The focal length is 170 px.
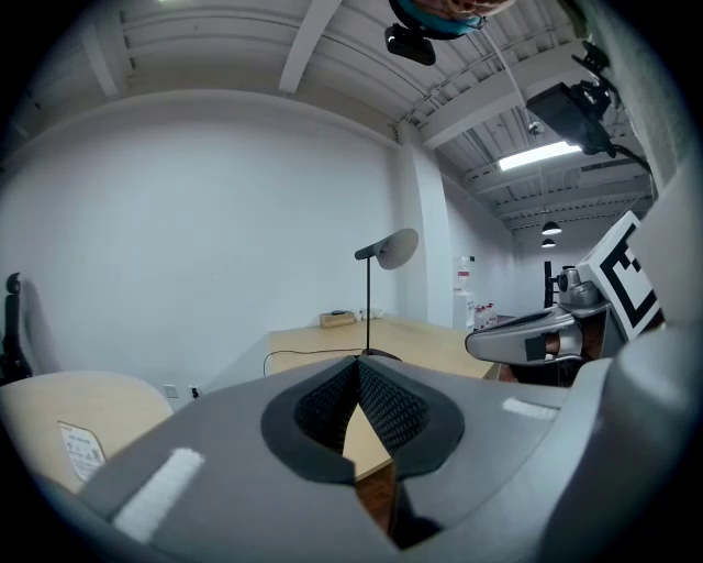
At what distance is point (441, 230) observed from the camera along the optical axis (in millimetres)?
1617

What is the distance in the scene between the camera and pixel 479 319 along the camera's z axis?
93.20 inches

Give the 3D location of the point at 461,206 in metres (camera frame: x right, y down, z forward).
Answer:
(2.029, -1.330, 2.584)

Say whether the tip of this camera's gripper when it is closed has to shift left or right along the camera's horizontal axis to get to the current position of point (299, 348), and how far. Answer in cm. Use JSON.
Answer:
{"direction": "left", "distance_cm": 26.9}

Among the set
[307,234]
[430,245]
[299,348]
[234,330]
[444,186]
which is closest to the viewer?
[299,348]

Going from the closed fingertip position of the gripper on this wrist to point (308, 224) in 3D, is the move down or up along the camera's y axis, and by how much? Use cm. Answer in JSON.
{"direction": "up", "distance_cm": 44.2}

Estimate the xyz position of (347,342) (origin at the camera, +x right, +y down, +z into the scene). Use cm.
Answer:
(-2.2, 33.9, 83.6)

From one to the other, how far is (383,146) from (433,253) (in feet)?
4.321

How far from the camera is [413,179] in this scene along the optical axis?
4.952 ft

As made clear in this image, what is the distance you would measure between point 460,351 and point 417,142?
85.20 inches

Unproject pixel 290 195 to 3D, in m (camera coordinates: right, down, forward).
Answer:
(-0.441, -0.599, 1.080)

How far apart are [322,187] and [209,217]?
836 mm

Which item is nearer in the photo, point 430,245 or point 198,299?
point 198,299

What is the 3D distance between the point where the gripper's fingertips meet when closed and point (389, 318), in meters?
1.272

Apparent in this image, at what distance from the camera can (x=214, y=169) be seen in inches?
31.36

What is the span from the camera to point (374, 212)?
146.0 centimetres

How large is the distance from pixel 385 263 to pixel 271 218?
884 mm

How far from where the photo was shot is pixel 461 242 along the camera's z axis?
8.172 feet

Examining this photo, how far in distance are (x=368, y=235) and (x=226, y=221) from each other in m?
1.089

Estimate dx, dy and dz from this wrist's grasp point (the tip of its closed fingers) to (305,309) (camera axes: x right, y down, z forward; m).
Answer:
(-0.334, 0.170, 1.030)

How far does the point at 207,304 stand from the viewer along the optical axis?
2.667 feet

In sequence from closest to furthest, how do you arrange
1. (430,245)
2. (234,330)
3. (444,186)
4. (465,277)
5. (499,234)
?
(234,330), (430,245), (465,277), (444,186), (499,234)

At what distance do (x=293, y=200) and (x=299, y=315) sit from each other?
820 millimetres

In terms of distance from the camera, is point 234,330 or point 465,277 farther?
point 465,277

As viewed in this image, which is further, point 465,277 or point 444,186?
point 444,186

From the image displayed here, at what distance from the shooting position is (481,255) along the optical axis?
9.721 feet

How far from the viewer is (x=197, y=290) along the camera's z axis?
2.569 ft
